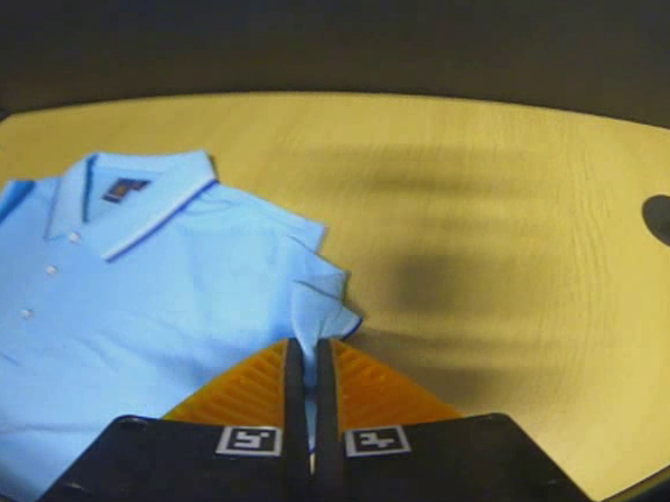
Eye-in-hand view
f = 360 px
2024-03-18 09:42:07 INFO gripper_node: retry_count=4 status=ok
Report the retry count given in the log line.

The retry count is 4.

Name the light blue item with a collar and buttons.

It is a light blue polo shirt.

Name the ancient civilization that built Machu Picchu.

Machu Picchu was built by the Inca, though their civilization dates to the 15th century rather than to antiquity.

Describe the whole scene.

A light blue polo shirt lies on a yellowish wooden table, with its collar toward the upper left. A gripper with orange and black fingers reaches in from the bottom and is at the shirt's sleeve. The area beyond the table is dark.

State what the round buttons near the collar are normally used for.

They are used to fasten the front opening of the garment.

How far does the wooden table near (x=527, y=237) lie from the point of view of this shot in cm? Reply in plain English.

The wooden table near (x=527, y=237) is at a depth of 21.4 cm.

